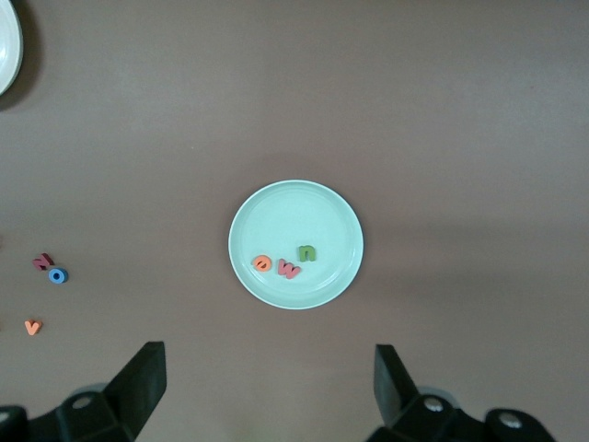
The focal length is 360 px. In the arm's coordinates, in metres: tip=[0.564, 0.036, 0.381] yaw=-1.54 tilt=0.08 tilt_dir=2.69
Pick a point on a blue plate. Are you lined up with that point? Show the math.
Blue plate: pixel (289, 215)
Going straight down, the gripper lands at: (296, 216)
Error right in the picture ≈ -0.010 m
Error up in the picture ≈ 0.000 m
Picture right, in the arm's axes = (cos(yaw), sin(yaw)) = (cos(-1.54), sin(-1.54)) = (0.031, -1.000)
Picture up, in the arm's axes = (-sin(yaw), cos(yaw)) = (1.000, 0.031)
Move = error right × picture right + error up × picture up = -0.010 × (0.031, -1.000) + 0.000 × (1.000, 0.031) = (0.000, 0.010) m
New position = tip + move = (0.564, 0.036) + (0.000, 0.010) = (0.564, 0.046) m
Distance to move = √(0.000² + 0.010²) = 0.010 m
Lined up (within 0.02 m)? 0.010 < 0.02, so yes
